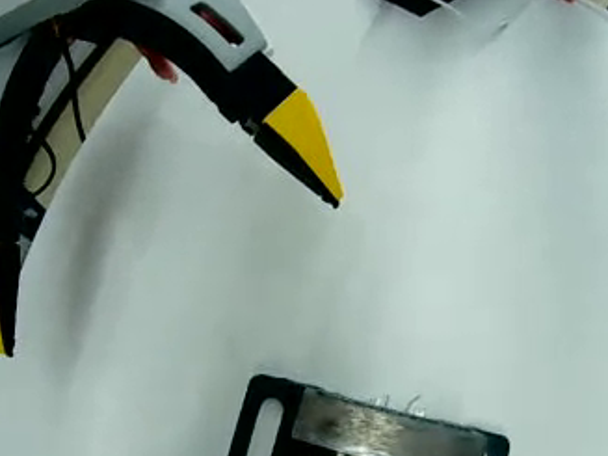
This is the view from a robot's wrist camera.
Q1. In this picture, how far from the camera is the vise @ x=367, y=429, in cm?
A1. Roughly 13 centimetres from the viewpoint.

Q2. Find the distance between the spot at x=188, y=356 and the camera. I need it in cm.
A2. I'd estimate 19 centimetres.

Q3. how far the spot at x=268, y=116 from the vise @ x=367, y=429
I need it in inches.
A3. Estimated: 5 inches.

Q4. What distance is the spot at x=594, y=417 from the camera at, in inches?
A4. The camera is 6 inches from the spot at x=594, y=417.

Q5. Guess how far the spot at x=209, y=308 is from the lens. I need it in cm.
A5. Approximately 20 centimetres.

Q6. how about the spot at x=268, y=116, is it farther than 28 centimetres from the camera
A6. No.

